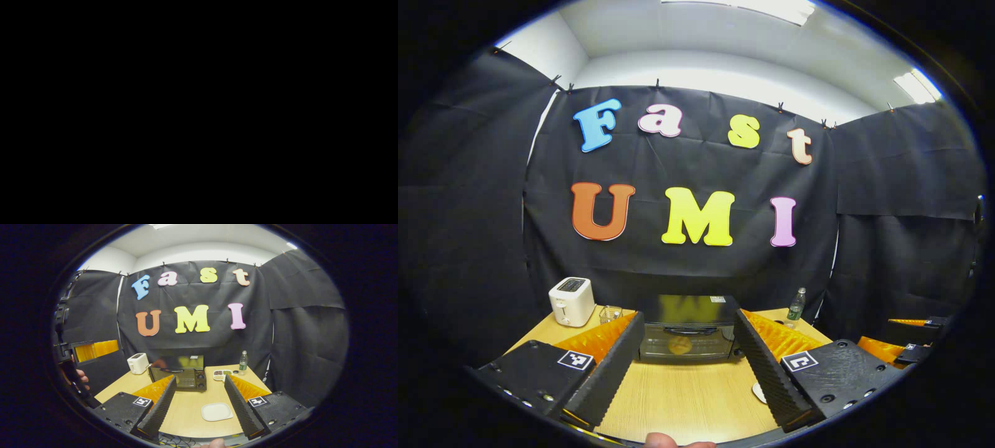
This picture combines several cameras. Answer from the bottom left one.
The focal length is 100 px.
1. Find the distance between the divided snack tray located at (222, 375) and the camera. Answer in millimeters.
It's about 681 mm away.
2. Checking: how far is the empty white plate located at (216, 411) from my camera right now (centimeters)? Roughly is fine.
Roughly 36 cm from the viewpoint.
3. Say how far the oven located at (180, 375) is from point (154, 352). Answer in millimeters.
It's about 618 mm.
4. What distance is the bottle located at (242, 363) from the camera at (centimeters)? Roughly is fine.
66 cm from the camera.
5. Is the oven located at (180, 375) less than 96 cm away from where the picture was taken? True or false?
True.
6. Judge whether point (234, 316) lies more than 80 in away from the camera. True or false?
False.
